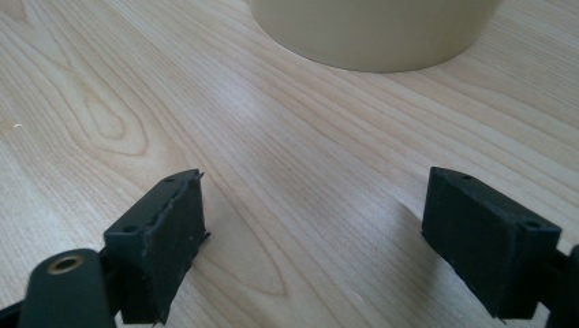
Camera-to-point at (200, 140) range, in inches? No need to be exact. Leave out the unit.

5

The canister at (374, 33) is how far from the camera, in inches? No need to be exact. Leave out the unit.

5

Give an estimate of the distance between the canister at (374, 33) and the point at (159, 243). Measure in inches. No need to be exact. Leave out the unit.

4

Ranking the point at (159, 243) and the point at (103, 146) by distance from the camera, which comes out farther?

point at (103, 146)

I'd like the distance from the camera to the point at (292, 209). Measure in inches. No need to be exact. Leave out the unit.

4

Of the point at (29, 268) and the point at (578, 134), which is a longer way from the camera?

point at (578, 134)

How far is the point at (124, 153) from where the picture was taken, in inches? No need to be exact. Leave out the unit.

5

